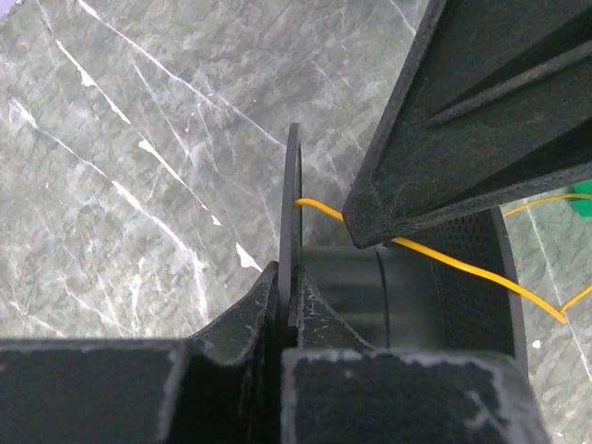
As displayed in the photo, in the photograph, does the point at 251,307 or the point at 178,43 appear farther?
the point at 178,43

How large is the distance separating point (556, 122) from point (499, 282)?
0.297 ft

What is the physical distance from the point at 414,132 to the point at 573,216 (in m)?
0.26

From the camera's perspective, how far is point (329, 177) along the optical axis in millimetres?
307

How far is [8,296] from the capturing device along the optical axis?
33.2 cm

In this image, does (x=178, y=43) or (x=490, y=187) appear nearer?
(x=490, y=187)

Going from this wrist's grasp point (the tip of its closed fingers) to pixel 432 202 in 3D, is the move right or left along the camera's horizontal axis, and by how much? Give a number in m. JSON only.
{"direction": "right", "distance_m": 0.037}

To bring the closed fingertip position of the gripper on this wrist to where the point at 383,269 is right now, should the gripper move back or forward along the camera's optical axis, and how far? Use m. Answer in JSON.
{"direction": "forward", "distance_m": 0.056}

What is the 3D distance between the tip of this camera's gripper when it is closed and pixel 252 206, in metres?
0.17

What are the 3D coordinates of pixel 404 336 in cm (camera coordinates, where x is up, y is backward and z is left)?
(-5.4, -18.7, -5.2)

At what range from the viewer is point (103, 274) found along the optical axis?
0.32m

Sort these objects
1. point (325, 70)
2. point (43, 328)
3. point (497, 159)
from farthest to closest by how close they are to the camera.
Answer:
point (43, 328), point (325, 70), point (497, 159)

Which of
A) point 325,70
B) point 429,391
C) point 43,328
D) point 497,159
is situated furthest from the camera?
point 43,328

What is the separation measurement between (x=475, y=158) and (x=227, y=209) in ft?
0.79

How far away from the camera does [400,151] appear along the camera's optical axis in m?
0.10

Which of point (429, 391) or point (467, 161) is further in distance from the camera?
point (467, 161)

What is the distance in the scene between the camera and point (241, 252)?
313mm

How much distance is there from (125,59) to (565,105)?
12.91 inches

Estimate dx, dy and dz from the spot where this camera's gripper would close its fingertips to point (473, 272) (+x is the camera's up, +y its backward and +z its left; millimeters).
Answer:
(-2, -11, -74)

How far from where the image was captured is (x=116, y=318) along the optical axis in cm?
32.2

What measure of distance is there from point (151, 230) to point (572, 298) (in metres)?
0.33

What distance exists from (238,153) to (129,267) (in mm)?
127

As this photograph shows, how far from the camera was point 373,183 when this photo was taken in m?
0.11

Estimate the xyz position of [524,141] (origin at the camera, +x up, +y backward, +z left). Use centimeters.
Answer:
(1.8, -8.8, -5.1)

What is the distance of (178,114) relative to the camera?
319 mm

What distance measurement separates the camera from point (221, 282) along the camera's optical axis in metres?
0.31

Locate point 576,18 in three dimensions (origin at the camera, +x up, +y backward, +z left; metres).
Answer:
(0.041, -0.078, -0.056)
